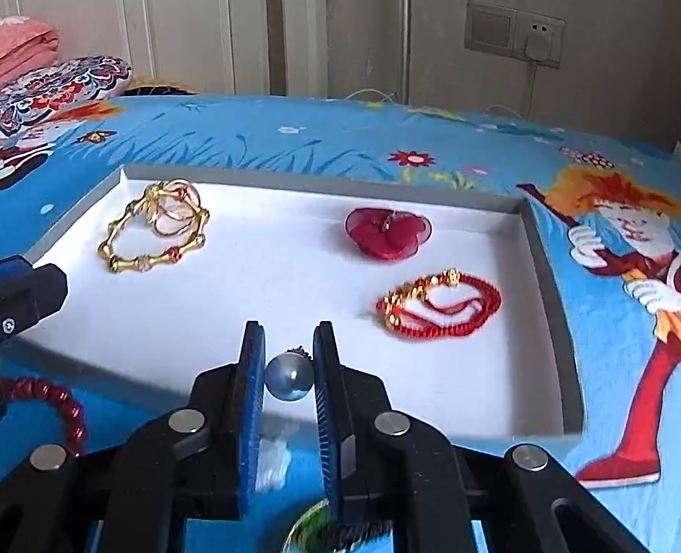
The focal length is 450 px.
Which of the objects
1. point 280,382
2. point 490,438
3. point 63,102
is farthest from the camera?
point 63,102

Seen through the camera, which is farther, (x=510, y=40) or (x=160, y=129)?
(x=510, y=40)

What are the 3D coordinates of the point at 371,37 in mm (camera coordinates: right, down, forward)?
(67, -432, 733)

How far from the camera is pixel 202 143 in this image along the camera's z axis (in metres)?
0.395

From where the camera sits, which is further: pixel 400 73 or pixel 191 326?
pixel 400 73

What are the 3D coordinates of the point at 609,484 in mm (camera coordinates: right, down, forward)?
(120, 94, 155)

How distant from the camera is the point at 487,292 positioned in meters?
0.235

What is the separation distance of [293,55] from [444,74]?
27.9 cm

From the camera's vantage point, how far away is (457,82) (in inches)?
28.60

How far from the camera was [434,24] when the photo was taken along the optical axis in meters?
0.677

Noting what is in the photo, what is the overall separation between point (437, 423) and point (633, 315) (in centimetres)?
15.0

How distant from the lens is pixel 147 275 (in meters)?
0.247

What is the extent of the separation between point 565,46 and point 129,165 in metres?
0.696

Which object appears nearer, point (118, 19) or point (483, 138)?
point (483, 138)

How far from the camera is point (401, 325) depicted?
0.218 meters

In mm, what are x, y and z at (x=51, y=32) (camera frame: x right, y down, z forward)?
(-793, -670, 909)

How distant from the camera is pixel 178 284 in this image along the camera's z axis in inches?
9.59

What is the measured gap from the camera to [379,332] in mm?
221

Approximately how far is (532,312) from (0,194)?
1.446 feet

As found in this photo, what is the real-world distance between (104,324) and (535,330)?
22.6cm

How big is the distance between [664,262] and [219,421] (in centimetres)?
33.1

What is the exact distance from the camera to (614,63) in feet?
1.934

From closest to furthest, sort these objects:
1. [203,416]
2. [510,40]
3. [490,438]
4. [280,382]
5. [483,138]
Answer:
[203,416] < [280,382] < [490,438] < [483,138] < [510,40]
